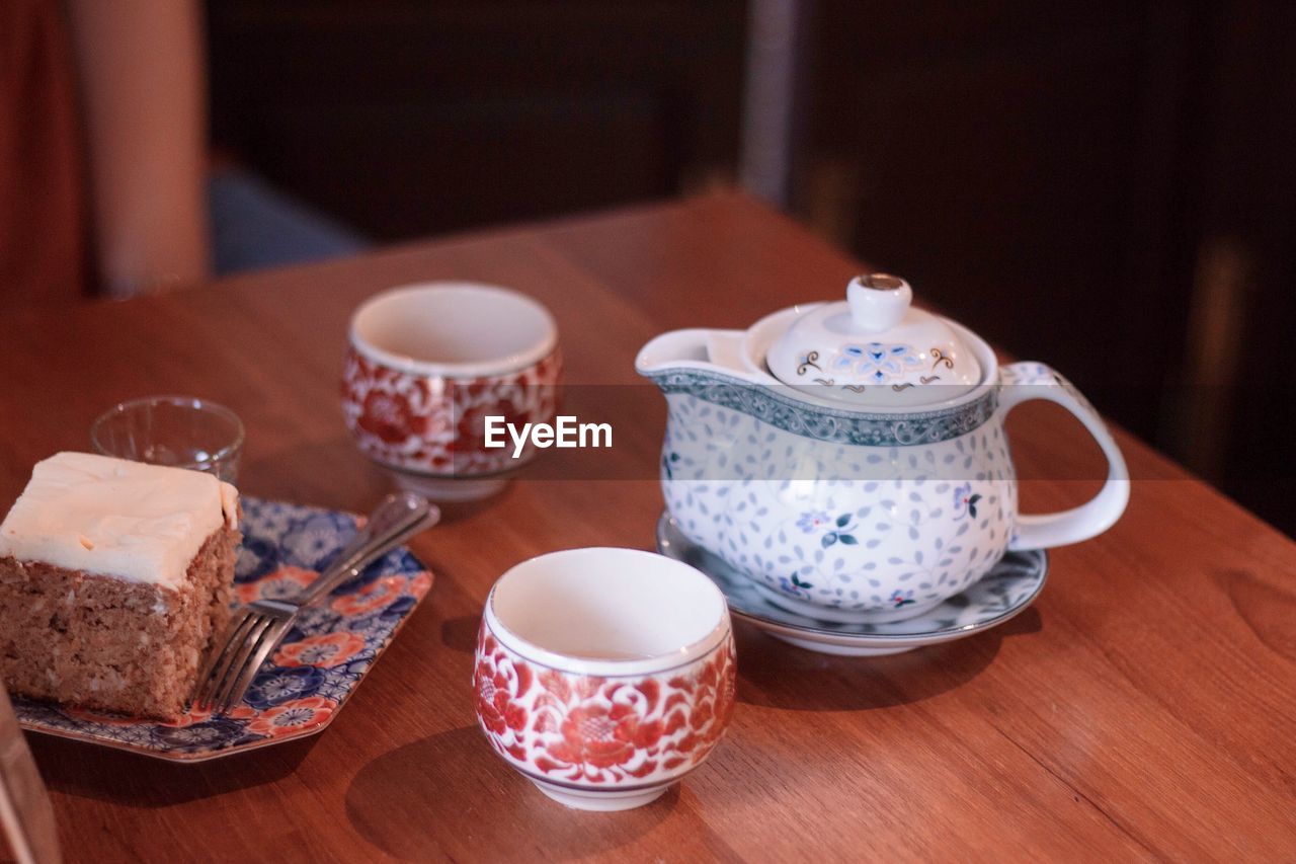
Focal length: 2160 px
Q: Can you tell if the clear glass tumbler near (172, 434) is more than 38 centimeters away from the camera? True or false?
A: true
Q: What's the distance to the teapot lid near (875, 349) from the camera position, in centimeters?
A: Roughly 72.6 centimeters from the viewpoint.
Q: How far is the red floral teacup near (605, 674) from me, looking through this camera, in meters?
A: I'd say 0.648 meters.
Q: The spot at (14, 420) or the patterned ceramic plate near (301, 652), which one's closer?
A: the patterned ceramic plate near (301, 652)
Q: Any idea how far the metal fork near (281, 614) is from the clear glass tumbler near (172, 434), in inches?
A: Roughly 4.4 inches.
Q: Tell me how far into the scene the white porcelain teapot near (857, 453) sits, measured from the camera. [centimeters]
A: 72.2 centimeters from the camera.
